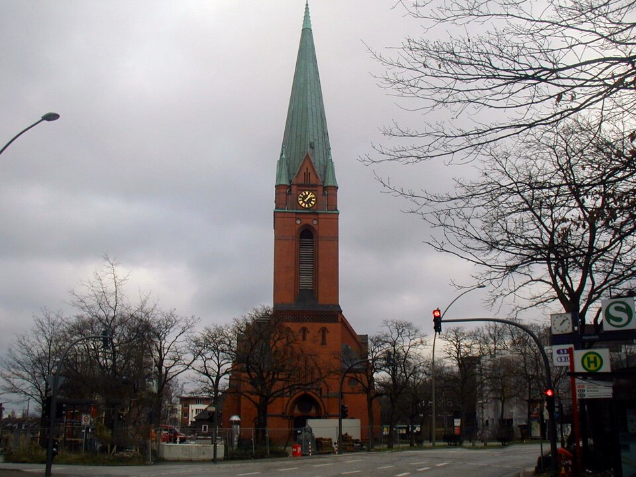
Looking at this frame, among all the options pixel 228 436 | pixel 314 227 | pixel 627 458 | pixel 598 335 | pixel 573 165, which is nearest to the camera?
pixel 573 165

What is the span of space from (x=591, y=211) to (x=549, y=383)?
1443 centimetres

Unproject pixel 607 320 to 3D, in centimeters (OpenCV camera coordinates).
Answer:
(612, 174, 1453)

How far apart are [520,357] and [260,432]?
128 feet

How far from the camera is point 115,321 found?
151 ft

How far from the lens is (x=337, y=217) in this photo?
2525 inches

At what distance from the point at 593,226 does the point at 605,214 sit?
5.18 feet

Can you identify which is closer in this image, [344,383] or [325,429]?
[325,429]

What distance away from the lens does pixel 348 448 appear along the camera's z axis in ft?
149

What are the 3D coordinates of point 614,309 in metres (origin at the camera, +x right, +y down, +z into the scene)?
(6.20, 1.49, 14.38)

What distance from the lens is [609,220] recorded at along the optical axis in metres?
8.95

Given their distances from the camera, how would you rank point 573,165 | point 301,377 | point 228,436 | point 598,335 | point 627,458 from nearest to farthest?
point 573,165
point 627,458
point 598,335
point 228,436
point 301,377

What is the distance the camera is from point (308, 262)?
6334 cm

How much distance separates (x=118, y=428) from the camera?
34469 millimetres

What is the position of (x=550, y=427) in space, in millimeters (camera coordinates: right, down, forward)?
(7293, 5923, 21516)

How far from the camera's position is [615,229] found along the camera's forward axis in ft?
32.6

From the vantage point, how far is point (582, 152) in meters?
10.0

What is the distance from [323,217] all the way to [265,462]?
34.0 m

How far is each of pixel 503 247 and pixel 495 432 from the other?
70.1 m

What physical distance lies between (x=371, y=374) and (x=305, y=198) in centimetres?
1851

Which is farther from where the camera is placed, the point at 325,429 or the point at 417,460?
the point at 325,429

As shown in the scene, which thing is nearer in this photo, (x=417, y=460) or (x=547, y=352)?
(x=417, y=460)

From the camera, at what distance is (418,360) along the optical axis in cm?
5716
